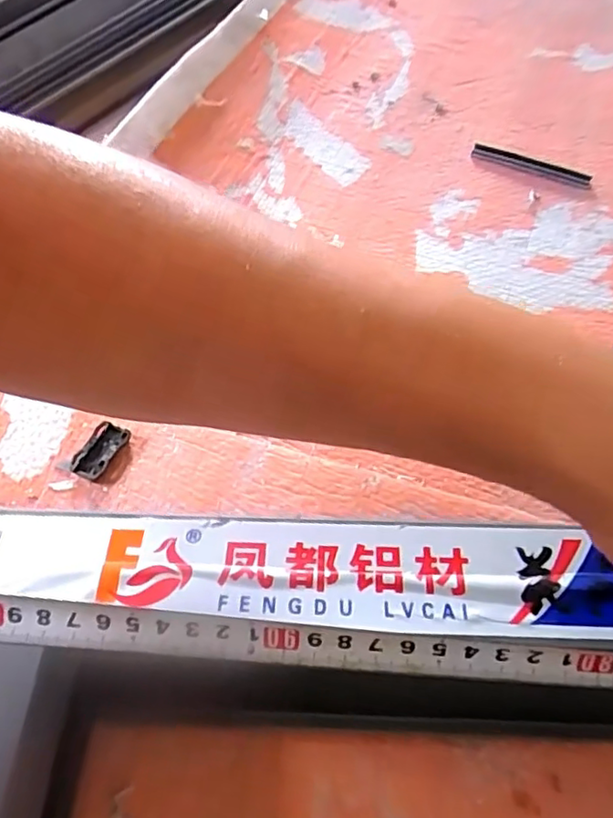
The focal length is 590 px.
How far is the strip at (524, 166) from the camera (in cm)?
44.2
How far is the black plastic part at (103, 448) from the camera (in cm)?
31.6
